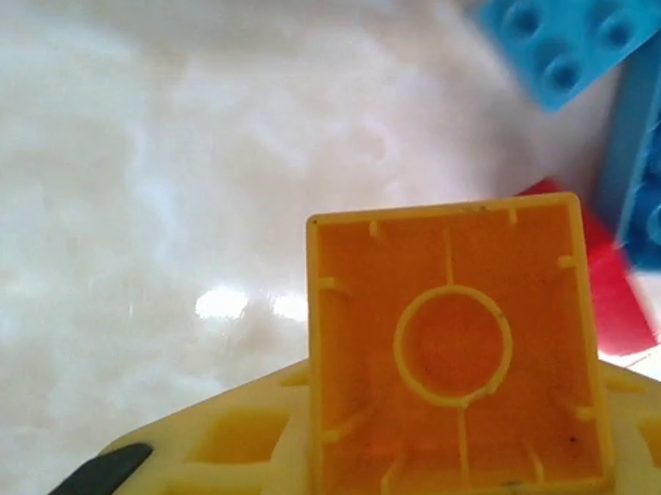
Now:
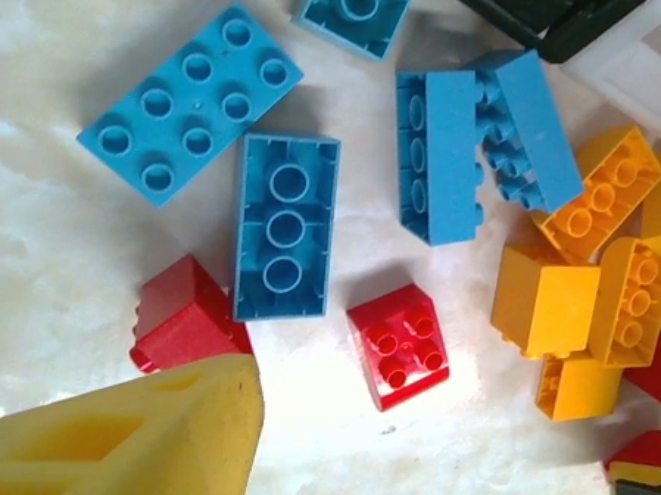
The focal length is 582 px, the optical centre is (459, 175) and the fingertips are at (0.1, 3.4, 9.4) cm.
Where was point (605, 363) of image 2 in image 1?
out of view
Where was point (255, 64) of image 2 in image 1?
out of view
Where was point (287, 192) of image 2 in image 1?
out of view
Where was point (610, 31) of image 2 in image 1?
out of view
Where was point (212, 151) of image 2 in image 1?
[625, 48]
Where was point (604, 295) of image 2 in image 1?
out of view
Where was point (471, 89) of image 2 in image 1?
out of view
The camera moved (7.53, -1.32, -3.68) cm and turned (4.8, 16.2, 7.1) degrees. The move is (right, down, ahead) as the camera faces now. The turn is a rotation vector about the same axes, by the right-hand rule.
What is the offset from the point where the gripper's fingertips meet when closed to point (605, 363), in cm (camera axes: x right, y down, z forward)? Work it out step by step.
In image 1: out of view, so can't triangulate
Estimated depth ≈ 27.6 cm
Right of the camera = (x − centre x) × depth ÷ focal length = (605 − 459) × 27.6 ÷ 582 = 6.9 cm
Down from the camera = (y − centre y) × depth ÷ focal length = (363 − 175) × 27.6 ÷ 582 = 8.9 cm
From the fingertips = (right, down, depth) − fingertips = (6.9, 8.9, 27.6) − (0.1, 3.4, 9.4) = (6.8, 5.5, 18.2) cm
Is that point where the fingertips would close? no
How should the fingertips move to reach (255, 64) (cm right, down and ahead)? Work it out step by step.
In image 1: out of view, so can't triangulate
Estimated depth ≈ 18.7 cm
Right of the camera = (x − centre x) × depth ÷ focal length = (255 − 459) × 18.7 ÷ 582 = -6.6 cm
Down from the camera = (y − centre y) × depth ÷ focal length = (64 − 175) × 18.7 ÷ 582 = -3.6 cm
From the fingertips = (right, down, depth) − fingertips = (-6.6, -3.6, 18.7) − (0.1, 3.4, 9.4) = (-6.7, -7.0, 9.3) cm
Is that point where the fingertips would close? no
